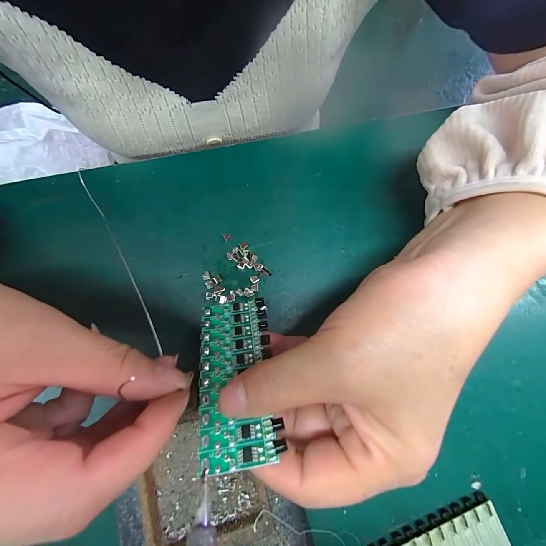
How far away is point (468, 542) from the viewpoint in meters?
0.15

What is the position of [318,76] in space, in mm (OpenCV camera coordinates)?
(39, -166, 213)

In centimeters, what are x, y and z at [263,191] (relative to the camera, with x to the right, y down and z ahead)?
(-0.8, -6.5, 20.3)

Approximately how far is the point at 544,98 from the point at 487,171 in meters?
0.05

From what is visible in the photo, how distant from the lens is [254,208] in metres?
0.20

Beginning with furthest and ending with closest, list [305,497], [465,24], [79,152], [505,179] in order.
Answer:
[79,152] → [465,24] → [505,179] → [305,497]

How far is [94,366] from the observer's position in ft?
0.31

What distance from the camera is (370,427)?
9.4 centimetres

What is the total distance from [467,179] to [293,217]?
0.11 m

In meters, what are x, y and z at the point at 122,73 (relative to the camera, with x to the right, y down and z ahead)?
(-0.108, -0.143, 0.181)

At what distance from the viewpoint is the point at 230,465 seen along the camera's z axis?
0.10 meters

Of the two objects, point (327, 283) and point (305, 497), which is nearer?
point (305, 497)

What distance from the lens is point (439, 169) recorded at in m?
0.15

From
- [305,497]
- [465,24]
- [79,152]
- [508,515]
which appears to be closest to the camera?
[305,497]

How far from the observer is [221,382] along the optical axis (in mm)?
122

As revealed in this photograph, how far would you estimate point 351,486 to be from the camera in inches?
3.64

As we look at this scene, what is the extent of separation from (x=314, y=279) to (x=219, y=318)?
0.08m

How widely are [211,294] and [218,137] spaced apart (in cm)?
15.5

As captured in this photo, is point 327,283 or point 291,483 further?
point 327,283

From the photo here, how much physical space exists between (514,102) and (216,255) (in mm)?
202

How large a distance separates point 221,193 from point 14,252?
0.16 metres

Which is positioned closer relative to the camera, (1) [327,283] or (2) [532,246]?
(2) [532,246]

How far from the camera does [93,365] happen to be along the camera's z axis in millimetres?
95
